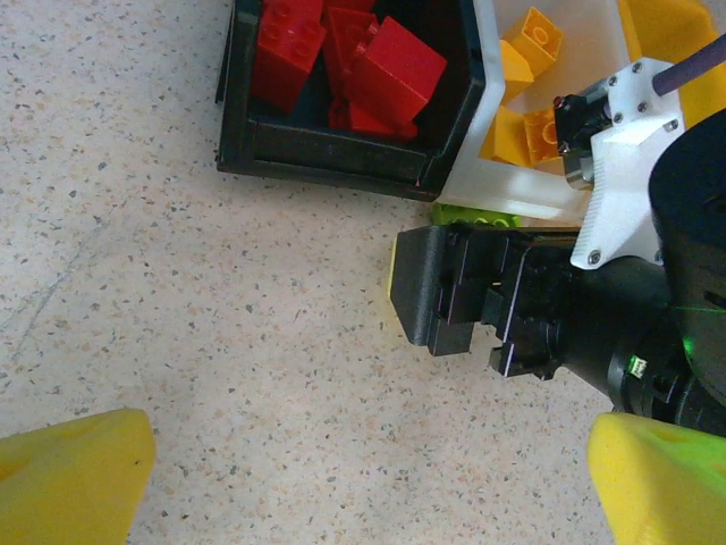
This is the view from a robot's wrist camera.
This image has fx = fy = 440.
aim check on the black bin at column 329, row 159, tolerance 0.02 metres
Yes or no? No.
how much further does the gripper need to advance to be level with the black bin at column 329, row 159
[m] 0.153 metres.
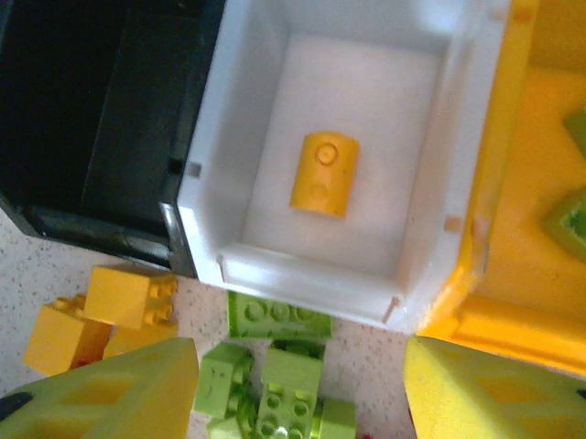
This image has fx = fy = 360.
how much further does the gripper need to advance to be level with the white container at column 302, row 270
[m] 0.087 metres.
